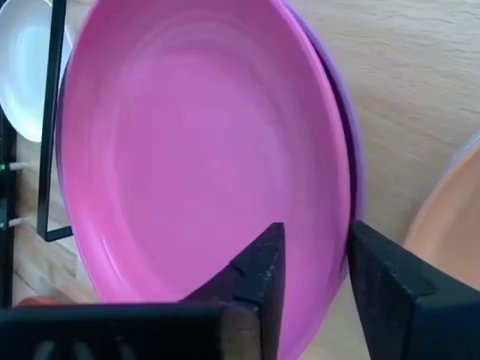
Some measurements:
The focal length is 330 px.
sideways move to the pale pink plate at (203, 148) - left: 5.2 centimetres
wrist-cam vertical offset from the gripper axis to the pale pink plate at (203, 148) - up: 1.3 centimetres
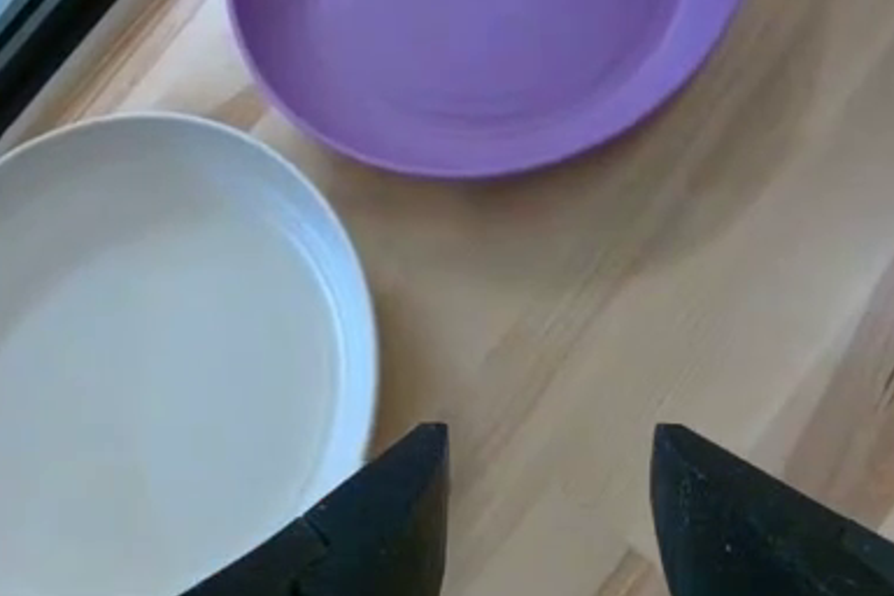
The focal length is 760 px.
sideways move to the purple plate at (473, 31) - left: 1.8 centimetres
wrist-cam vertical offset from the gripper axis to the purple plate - up: 6.4 centimetres
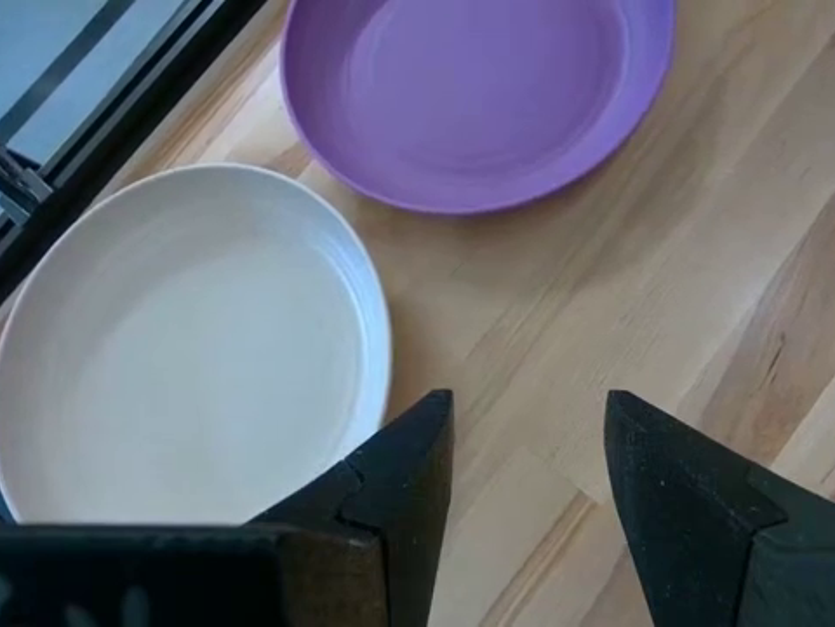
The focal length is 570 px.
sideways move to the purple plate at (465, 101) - left: 2.1 centimetres
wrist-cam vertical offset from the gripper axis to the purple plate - up: 6.1 centimetres
